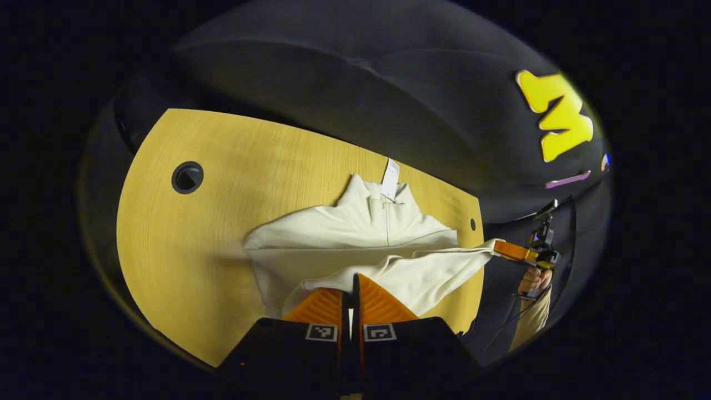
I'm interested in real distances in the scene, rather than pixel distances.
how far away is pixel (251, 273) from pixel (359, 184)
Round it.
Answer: 25 cm
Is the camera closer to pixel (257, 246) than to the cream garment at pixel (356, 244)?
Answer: yes
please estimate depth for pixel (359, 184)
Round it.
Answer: 32 cm
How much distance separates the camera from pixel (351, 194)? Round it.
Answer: 30 cm
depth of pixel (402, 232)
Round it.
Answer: 35 cm
